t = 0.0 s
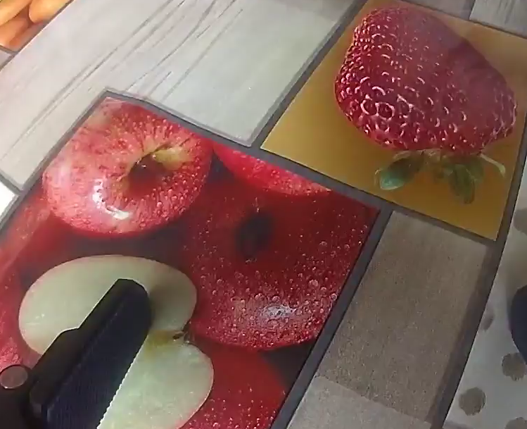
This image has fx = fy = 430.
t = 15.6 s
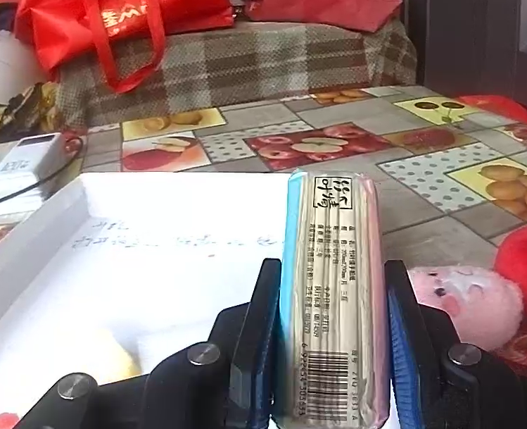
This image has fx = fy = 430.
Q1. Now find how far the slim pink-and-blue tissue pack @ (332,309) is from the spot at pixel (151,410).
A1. About 1.8 in.

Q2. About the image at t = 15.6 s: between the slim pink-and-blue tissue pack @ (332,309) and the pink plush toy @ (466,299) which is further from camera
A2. The pink plush toy.

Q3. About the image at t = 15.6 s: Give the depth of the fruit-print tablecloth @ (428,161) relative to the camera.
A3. About 18.0 in.

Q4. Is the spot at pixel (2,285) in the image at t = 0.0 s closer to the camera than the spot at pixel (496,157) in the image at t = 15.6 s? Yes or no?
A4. Yes.

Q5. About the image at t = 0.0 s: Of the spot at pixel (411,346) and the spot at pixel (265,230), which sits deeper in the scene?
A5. The spot at pixel (265,230).

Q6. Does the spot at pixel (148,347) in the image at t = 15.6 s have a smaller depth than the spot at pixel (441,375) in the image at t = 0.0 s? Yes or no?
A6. No.

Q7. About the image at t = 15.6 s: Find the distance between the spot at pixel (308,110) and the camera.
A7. About 26.2 in.

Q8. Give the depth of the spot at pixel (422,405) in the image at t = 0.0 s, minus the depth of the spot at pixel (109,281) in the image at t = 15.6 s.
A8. -7.8 in.

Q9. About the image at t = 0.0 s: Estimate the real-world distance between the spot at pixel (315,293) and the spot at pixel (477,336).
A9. About 1.8 in.

